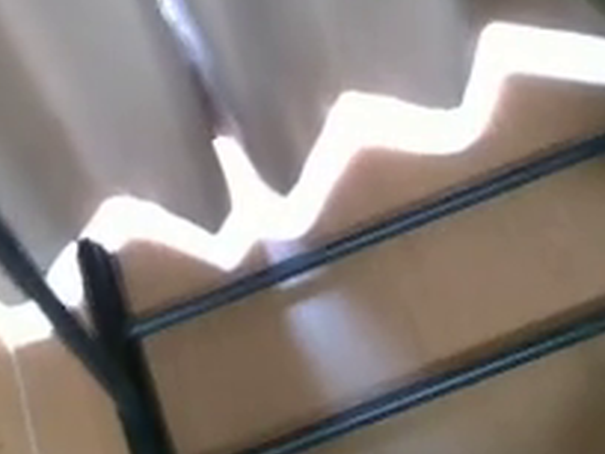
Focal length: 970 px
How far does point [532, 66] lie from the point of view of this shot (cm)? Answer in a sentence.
Along the camera's viewing axis, point [532, 66] is 97.9 cm out.
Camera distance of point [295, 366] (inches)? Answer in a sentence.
The estimated depth of point [295, 366] from the camera is 34.3 in.
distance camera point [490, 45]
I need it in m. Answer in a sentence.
Point [490, 45] sits 0.953 m from the camera.
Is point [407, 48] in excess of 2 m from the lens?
No
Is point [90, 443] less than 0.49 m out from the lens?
No
